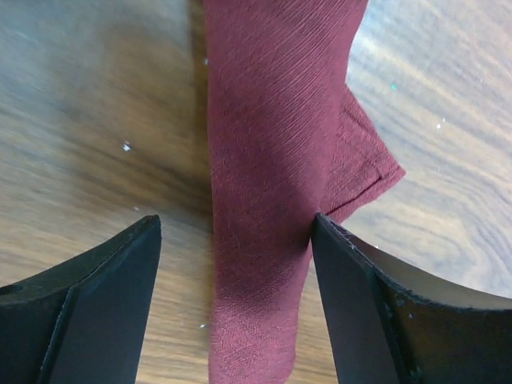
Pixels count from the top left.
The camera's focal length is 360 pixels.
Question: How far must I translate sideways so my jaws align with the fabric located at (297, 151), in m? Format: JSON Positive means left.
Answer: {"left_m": -0.023}

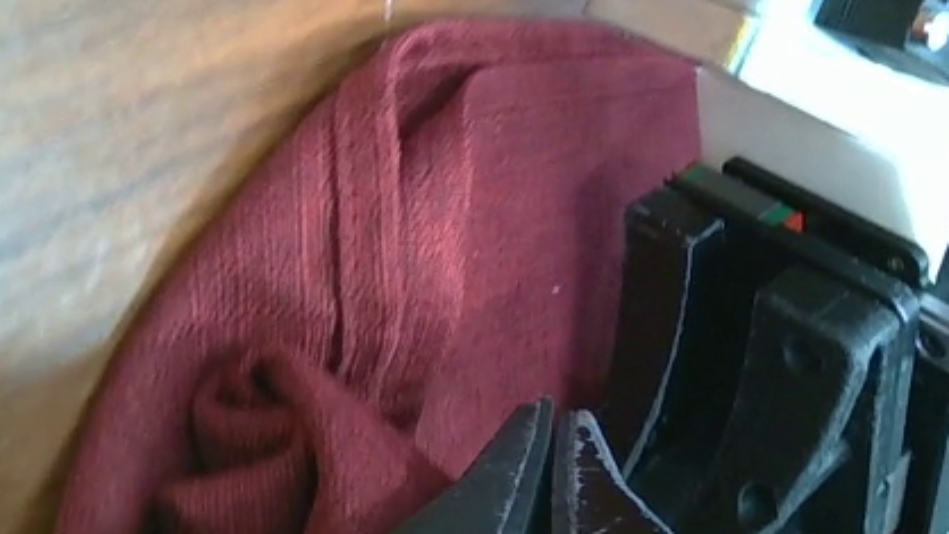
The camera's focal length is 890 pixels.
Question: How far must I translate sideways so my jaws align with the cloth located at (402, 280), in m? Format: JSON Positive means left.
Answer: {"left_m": 0.023}

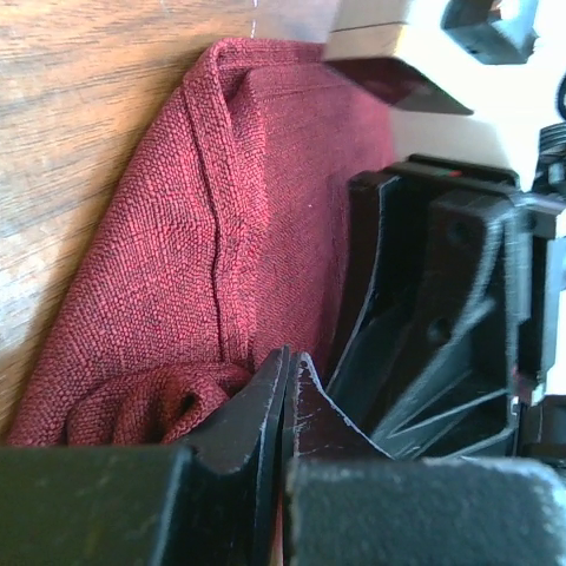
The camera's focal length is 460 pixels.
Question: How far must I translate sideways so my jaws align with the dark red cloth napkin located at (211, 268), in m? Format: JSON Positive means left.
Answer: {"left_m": 0.020}

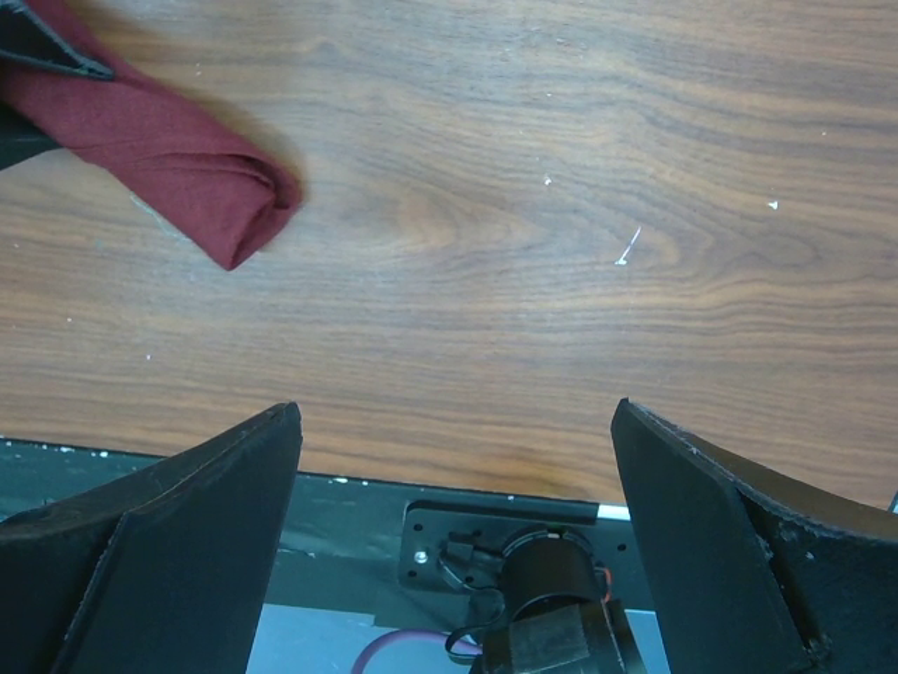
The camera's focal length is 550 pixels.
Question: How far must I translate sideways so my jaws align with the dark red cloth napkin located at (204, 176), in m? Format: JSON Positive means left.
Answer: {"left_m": 0.126}

